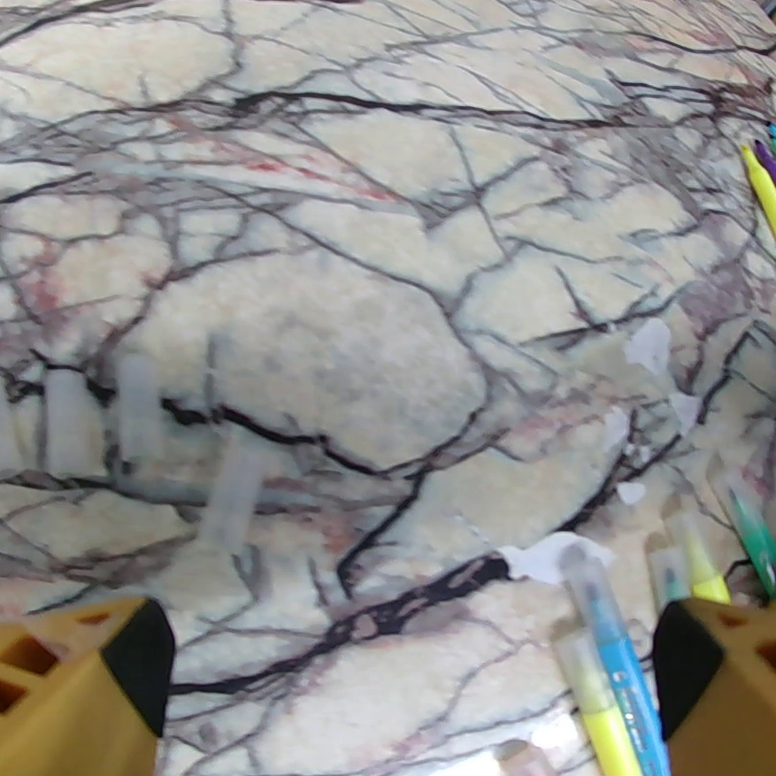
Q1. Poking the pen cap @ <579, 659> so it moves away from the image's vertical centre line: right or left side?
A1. Left.

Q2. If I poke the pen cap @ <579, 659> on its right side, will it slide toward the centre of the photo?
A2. Yes.

